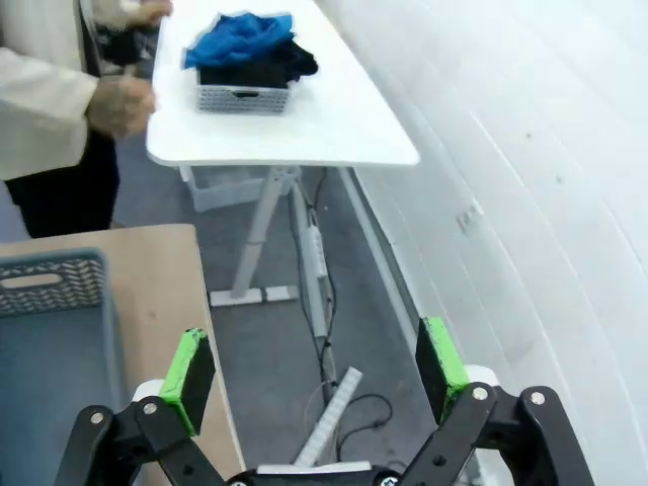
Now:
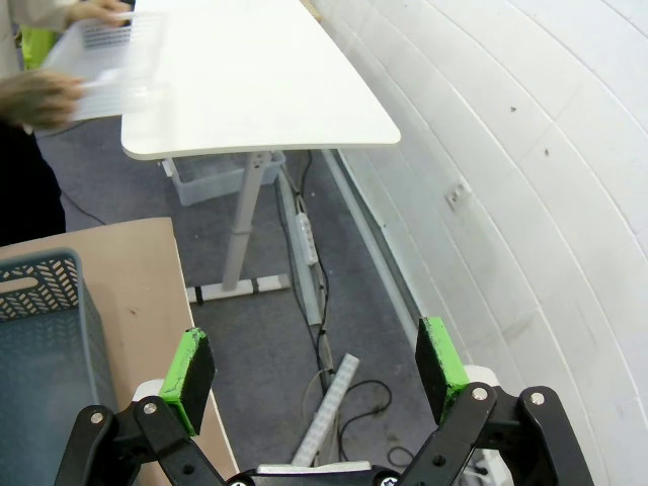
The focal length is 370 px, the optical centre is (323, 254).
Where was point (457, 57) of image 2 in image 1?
[475, 80]
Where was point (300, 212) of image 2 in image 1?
[312, 225]
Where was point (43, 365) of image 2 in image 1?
[59, 359]
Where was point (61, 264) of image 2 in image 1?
[87, 264]
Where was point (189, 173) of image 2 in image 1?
[205, 180]
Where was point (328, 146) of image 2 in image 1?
[345, 163]
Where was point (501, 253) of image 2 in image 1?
[509, 276]
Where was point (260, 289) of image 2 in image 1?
[269, 298]
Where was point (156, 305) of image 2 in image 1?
[175, 309]
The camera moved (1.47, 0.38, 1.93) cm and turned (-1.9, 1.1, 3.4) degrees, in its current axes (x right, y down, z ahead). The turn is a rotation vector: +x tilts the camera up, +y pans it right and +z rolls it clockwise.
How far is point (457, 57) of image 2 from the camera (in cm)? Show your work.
Match in image 1: (475, 80)
Lens distortion: too large to triangulate
Depth by eye ≈ 114.6 cm
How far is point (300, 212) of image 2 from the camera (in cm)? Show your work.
Match in image 1: (312, 225)
Lens distortion: small
Corrected for the turn = (312, 225) rotated by (1.9, -1.1, -3.4) degrees = (303, 214)
Disparity in x = 303 - 300 = 3 px, too small to triangulate
Depth by eye ≈ 173.7 cm
